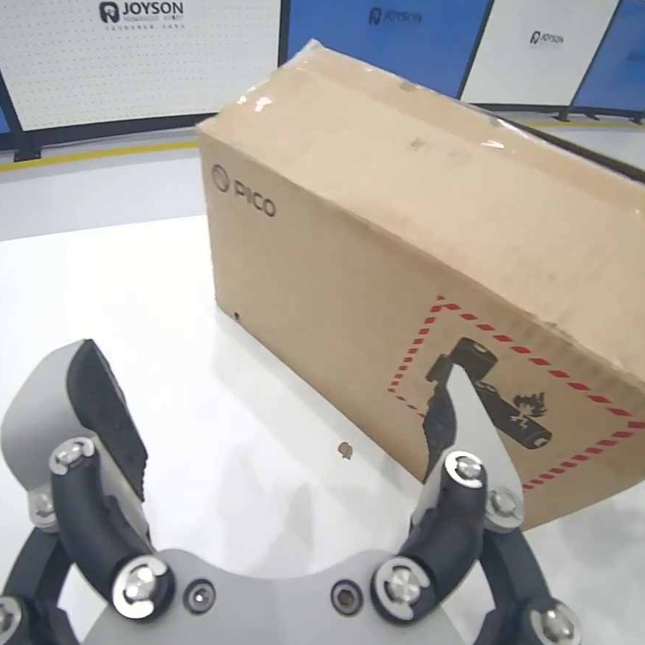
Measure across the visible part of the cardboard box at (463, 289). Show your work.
Actual size: about 22.5 cm
Endpoints: (397, 460), (525, 129)
Apparent size = sqrt((525 - 397)^2 + (460 - 129)^2) = 355 px
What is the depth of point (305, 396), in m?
0.297
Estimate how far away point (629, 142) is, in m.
2.721
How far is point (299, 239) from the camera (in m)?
0.213
